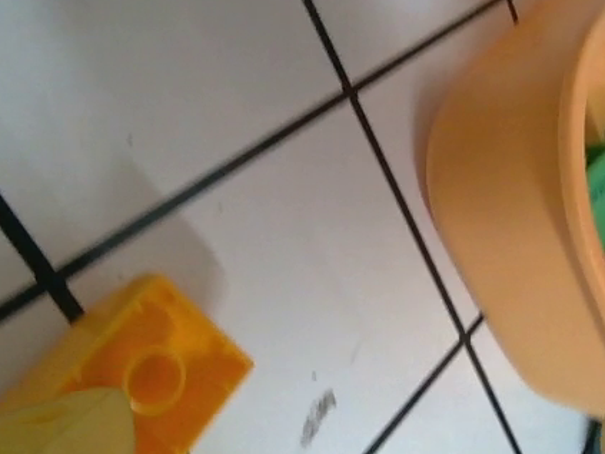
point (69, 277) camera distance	5.2 in
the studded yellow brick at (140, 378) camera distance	4.6 in
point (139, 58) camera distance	5.5 in
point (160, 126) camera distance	5.6 in
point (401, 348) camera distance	7.4 in
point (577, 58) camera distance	5.4 in
